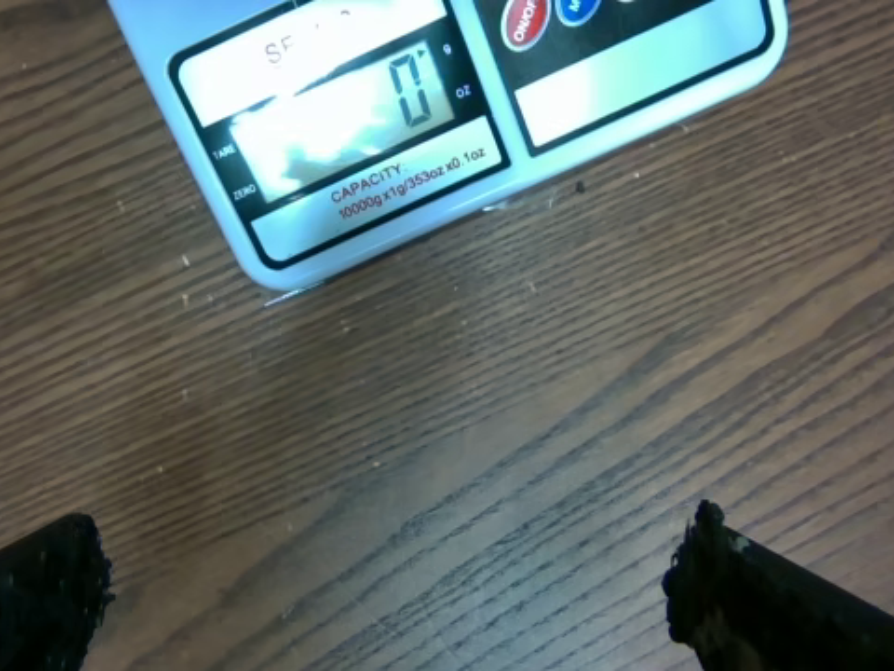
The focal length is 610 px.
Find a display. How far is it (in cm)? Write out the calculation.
Pixel: (319, 129)
Edges: (247, 161), (440, 77)
Apparent size = sqrt((440 - 247)^2 + (161 - 77)^2) = 210 px
Physical size: about 5.2 cm
Depth = focal length * physical size / apparent size = 610 * 5.2 / 210 = 15.1 cm
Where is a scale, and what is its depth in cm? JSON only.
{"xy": [369, 114], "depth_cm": 14.8}
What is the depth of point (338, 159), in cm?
15.1
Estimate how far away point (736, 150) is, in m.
0.171
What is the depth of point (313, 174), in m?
0.151
